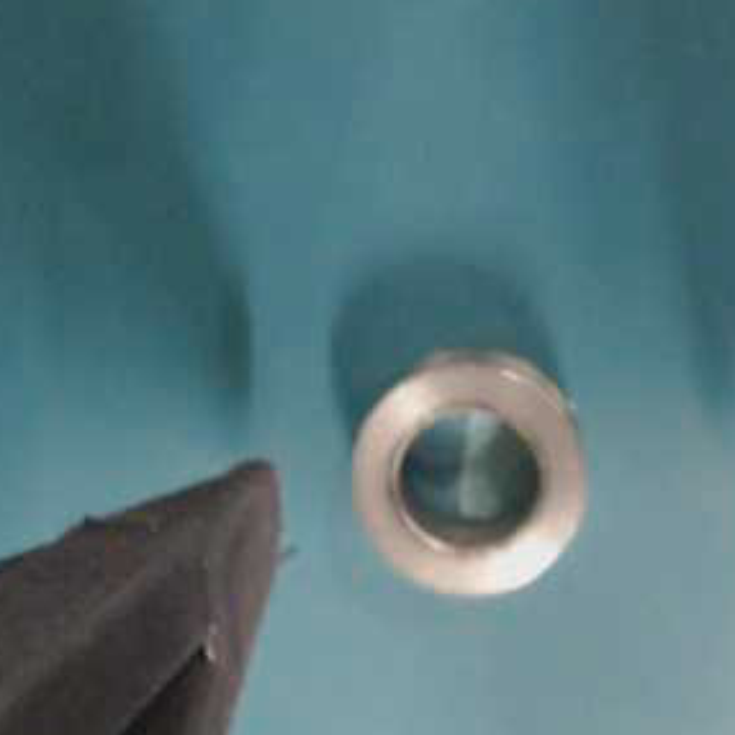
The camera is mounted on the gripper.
(1) Can the hand, opened 50 millimetres, get around the small silvery metal washer located at (499, 556)? Answer yes or no.
Solution: Yes
